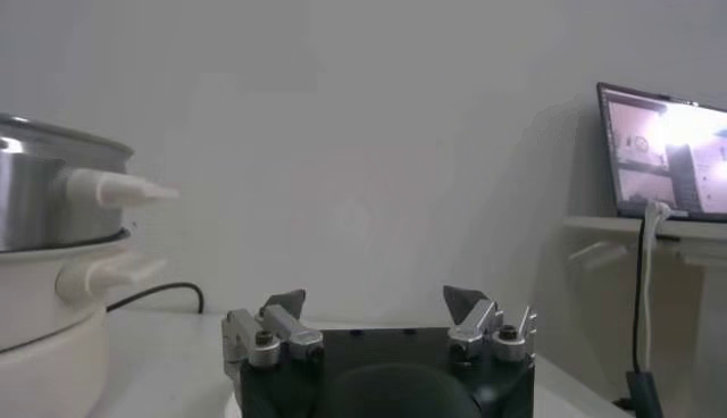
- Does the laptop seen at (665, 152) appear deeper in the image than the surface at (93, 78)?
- yes
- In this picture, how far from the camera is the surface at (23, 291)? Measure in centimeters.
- 21.8 cm, roughly.
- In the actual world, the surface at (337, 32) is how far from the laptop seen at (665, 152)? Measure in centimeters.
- Just about 65.4 cm.
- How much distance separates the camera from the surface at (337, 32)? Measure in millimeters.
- Looks like 616 mm.
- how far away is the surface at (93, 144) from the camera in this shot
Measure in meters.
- 0.253 m.
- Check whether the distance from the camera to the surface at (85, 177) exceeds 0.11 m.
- yes
